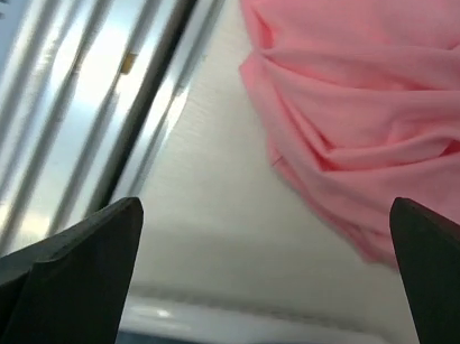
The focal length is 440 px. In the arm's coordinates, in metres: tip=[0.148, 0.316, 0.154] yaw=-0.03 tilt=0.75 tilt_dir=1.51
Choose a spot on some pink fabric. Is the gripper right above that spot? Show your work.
Pink fabric: at (395, 74)
Where the gripper would land: (261, 151)
Error right in the picture ≈ 0.065 m
Error up in the picture ≈ 0.047 m
Picture right, in the arm's axes = (cos(yaw), sin(yaw)) = (cos(-0.03), sin(-0.03)) = (1.000, -0.030)
Picture up, in the arm's axes = (-sin(yaw), cos(yaw)) = (0.030, 1.000)
Move = error right · picture right + error up · picture up = 0.065 · (1.000, -0.030) + 0.047 · (0.030, 1.000) = (0.066, 0.045) m
New position = tip + move = (0.148, 0.316) + (0.066, 0.045) = (0.214, 0.361) m
Length of the move = √(0.066² + 0.045²) = 0.080 m
Lined up (within 0.02 m)? 0.080 ≥ 0.02, so no
